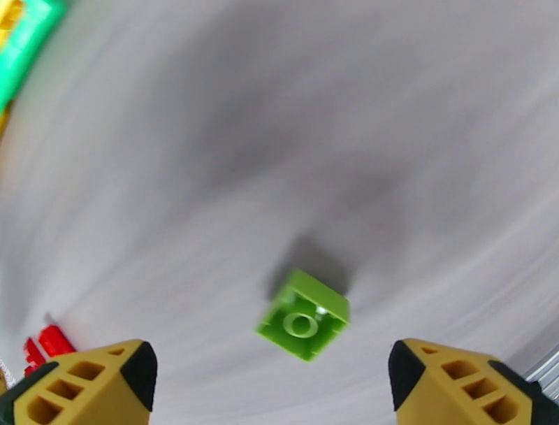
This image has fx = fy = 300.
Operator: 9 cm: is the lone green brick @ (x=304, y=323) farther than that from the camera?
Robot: Yes
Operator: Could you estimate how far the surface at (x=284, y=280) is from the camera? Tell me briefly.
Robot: That's 14.3 cm.
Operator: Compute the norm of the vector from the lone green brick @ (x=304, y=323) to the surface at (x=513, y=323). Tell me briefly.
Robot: Around 13.1 cm.
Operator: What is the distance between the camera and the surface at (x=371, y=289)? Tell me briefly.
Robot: It's 13.5 cm away.
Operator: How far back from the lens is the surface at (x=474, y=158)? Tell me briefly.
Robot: 10.9 cm or so.
